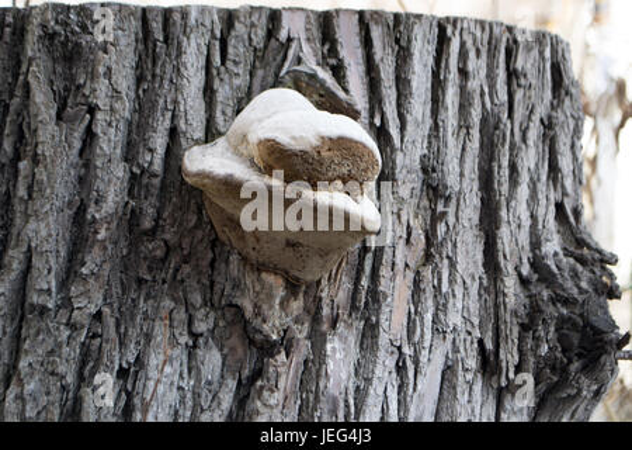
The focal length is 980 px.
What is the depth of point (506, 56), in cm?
83.6
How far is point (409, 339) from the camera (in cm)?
76.5
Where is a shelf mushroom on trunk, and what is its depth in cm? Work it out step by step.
Pixel: (290, 184)
Edge pixels: (198, 145), (374, 234)
Apparent size = sqrt((374 - 198)**2 + (234 - 145)**2) = 197 px
Physical size ~ 13.5 cm
Depth = focal length * physical size / apparent size = 980 * 13.5 / 197 = 67.2 cm
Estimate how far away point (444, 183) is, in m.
0.789
